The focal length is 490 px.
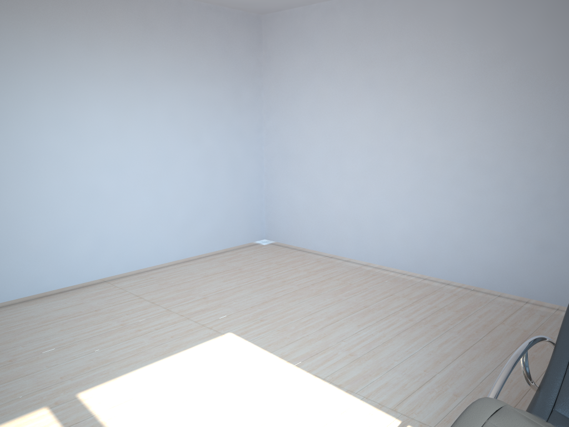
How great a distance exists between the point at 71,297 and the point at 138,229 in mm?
1003

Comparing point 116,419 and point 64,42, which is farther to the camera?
point 64,42

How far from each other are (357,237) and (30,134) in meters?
3.49

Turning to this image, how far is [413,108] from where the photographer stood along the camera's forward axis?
16.3 ft

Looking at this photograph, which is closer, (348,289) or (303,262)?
(348,289)

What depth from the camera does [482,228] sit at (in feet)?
15.2

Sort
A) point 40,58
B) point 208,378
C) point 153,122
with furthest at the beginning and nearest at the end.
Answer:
1. point 153,122
2. point 40,58
3. point 208,378

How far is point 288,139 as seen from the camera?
6.18 metres

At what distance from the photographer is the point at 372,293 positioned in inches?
186

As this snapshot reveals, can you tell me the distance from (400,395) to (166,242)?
3399mm

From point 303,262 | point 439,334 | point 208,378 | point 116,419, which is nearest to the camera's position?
point 116,419

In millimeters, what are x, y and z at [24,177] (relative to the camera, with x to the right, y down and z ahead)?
(-2320, -319, 4392)

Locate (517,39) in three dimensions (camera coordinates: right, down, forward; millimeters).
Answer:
(1994, -1490, 4215)

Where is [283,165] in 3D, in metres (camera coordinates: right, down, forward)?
(-0.01, -0.61, 6.30)

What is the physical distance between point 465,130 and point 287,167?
7.69 feet

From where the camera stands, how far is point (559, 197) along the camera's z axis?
4.16m

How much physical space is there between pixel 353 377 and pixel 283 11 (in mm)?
4496

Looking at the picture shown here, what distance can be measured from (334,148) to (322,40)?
123cm

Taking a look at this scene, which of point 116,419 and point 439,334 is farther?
point 439,334

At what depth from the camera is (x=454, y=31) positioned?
15.0 ft

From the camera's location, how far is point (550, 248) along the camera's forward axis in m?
4.26

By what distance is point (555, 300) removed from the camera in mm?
4289

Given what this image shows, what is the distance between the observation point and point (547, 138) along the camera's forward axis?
4160 millimetres
